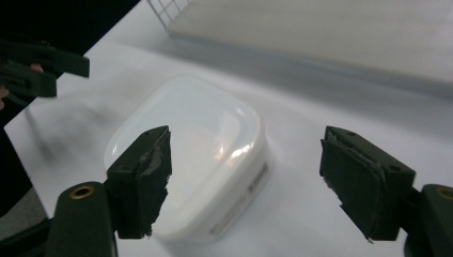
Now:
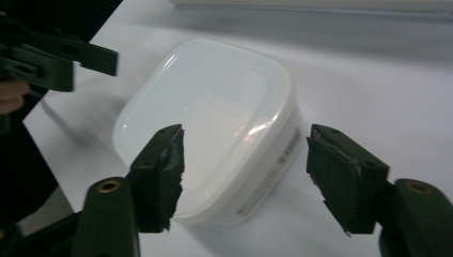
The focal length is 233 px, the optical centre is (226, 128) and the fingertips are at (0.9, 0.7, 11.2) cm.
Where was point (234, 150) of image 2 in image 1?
[215, 173]
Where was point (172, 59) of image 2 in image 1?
[165, 92]
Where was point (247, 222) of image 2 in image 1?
[218, 241]
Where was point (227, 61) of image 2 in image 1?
[211, 100]
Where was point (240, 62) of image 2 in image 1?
[222, 103]
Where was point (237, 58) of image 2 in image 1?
[220, 99]
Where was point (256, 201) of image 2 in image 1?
[227, 223]
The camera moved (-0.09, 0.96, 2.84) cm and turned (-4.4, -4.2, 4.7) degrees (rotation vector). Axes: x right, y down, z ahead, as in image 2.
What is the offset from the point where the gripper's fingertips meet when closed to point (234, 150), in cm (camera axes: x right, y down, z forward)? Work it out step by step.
In image 1: (215, 173)
Lens distortion: small
Without the rotation = (215, 173) rotated by (4.4, 4.2, -4.7) degrees = (235, 155)
Disparity in y = 155 - 150 = 5 px, too small to triangulate
Depth by eye ≈ 13.4 cm
Right of the camera = (x - centre x) * depth / focal length = (234 - 226) * 13.4 / 233 = 0.5 cm
Down from the camera = (y - centre y) * depth / focal length = (150 - 128) * 13.4 / 233 = 1.3 cm
From the fingertips = (right, down, depth) - fingertips = (0.5, 1.3, 13.4) - (0.9, 0.7, 11.2) = (-0.4, 0.6, 2.2) cm
Is that point where the fingertips would close? no
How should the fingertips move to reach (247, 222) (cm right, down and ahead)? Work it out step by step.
In image 1: (218, 241)
Lens distortion: small
Without the rotation = (218, 241) rotated by (4.4, 4.2, -4.7) degrees = (243, 219)
Disparity in x = 243 - 247 = -4 px, too small to triangulate
Depth by eye ≈ 17.2 cm
Right of the camera = (x - centre x) * depth / focal length = (247 - 226) * 17.2 / 233 = 1.6 cm
Down from the camera = (y - centre y) * depth / focal length = (222 - 128) * 17.2 / 233 = 6.9 cm
From the fingertips = (right, down, depth) - fingertips = (1.6, 6.9, 17.2) - (0.9, 0.7, 11.2) = (0.7, 6.2, 6.0) cm
Is that point where the fingertips would close? no
